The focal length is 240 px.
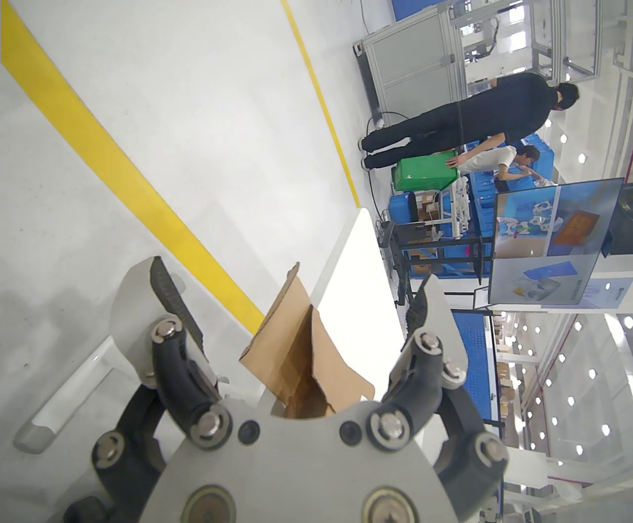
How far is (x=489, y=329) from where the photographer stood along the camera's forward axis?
3281mm

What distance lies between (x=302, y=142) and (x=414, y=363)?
152.1 cm

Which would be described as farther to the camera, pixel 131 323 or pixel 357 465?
pixel 131 323

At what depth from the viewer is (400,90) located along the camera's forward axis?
2.540m

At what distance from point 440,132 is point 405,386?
240.6cm

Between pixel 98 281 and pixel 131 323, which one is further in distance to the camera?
pixel 98 281

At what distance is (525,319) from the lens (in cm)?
461.1

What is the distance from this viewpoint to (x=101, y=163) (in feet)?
1.891

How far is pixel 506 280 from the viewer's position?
7.560 ft

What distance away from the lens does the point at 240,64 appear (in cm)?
98.5

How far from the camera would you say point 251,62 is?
1.046 metres

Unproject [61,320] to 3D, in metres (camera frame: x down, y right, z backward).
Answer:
(0.122, -0.538, -0.494)

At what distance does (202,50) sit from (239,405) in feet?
3.882

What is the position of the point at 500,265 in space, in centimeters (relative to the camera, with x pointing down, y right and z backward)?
(0.0, 191.7, -222.0)

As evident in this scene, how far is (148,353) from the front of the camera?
78 millimetres

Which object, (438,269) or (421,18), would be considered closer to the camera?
(421,18)

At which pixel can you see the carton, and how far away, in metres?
[304,356], 0.201 metres

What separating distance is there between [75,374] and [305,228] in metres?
1.121
